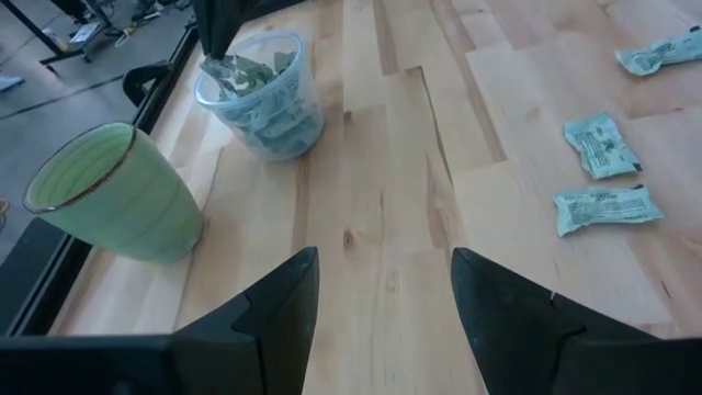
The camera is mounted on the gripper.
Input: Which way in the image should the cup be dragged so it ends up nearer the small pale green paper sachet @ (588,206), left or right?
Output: right
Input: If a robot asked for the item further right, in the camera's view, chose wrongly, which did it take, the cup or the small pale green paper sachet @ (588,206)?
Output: the cup
